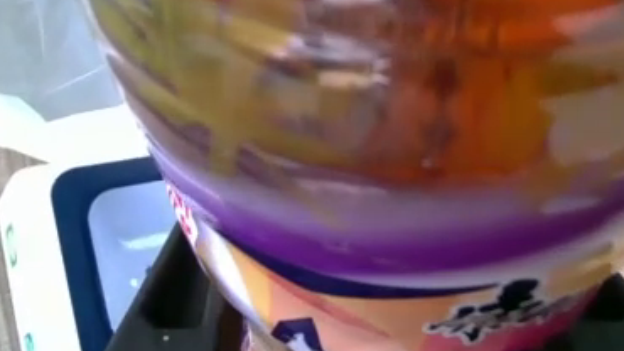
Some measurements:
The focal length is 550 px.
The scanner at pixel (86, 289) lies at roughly 20.7 cm from the camera.
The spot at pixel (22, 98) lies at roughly 26.2 cm from the camera.
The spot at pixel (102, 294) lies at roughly 21.0 cm from the camera.
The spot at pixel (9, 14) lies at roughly 27.3 cm from the camera.
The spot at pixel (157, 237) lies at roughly 22.4 cm from the camera.
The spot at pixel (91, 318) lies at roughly 20.5 cm from the camera.
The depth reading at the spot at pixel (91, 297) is 20.7 cm.
